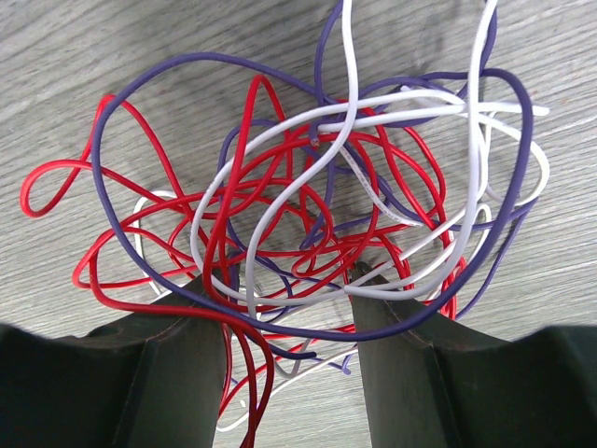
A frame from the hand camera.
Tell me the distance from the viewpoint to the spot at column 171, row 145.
4.7 inches

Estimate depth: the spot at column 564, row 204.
5.2 inches

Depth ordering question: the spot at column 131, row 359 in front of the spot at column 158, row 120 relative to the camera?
yes

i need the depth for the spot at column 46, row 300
6.5 inches

